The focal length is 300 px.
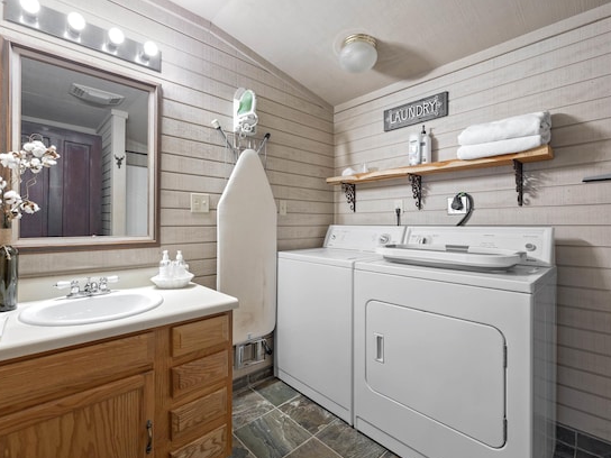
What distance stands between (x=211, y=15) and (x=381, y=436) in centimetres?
264

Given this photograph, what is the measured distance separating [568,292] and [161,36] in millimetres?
2662

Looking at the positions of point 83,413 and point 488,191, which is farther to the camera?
point 488,191

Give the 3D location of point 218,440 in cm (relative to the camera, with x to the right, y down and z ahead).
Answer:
(-40, 96, 134)

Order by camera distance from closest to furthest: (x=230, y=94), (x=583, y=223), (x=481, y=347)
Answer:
1. (x=481, y=347)
2. (x=583, y=223)
3. (x=230, y=94)

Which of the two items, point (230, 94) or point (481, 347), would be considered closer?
point (481, 347)

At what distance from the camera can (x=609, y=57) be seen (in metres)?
1.56

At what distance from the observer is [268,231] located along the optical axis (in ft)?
6.96

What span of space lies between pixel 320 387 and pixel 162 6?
97.9 inches

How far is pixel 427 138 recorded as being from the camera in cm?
208

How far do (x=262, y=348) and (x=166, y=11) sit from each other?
2.26m

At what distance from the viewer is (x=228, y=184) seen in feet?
6.32

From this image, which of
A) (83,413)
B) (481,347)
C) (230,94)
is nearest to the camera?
(83,413)

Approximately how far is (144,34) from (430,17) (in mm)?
1612

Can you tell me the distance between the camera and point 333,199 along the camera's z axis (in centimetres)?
274

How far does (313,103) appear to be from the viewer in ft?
8.43

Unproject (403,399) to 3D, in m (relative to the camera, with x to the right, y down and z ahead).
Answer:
(0.47, 0.83, 1.49)

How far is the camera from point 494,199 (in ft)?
6.14

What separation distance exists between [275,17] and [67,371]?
2.07m

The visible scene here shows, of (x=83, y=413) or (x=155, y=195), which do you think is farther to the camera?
(x=155, y=195)

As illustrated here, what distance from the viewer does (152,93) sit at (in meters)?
1.66

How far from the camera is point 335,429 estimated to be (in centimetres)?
172

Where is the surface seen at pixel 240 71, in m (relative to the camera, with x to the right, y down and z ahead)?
(-0.46, -1.11, 2.08)
